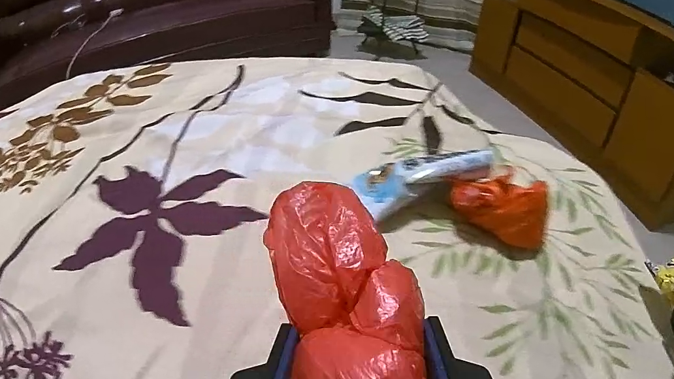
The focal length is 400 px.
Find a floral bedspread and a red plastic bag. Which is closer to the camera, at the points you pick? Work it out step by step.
Floral bedspread: at (64, 266), depth ≈ 18.4 cm
Red plastic bag: at (354, 308), depth ≈ 11.1 cm
Comparison: 11.1 < 18.4
Answer: red plastic bag
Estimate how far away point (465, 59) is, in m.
2.236
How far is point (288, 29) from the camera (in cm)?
180.3
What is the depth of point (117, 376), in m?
0.146
